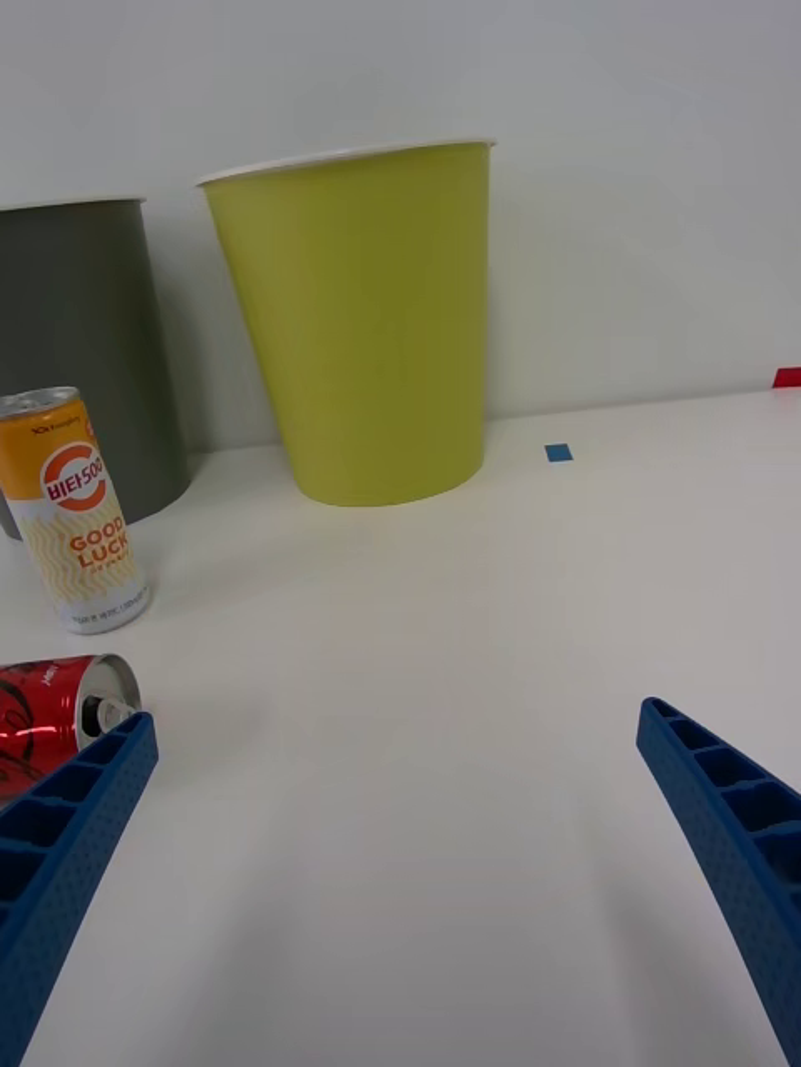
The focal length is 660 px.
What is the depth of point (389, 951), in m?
0.200
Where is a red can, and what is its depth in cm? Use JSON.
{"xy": [42, 717], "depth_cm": 24.7}
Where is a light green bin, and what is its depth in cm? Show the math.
Position in the image: (366, 312)
Edges: (344, 152), (387, 503)
Size in the image = √((387 − 344)² + (503 − 152)²) = 354 px
Actual size ≈ 22.9 cm
Depth = focal length × actual size ÷ size in the image = 660 × 22.9 ÷ 354 = 42.7 cm
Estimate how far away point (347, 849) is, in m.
0.234
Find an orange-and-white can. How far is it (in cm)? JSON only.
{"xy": [54, 475], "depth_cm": 33.6}
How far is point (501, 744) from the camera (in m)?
0.269
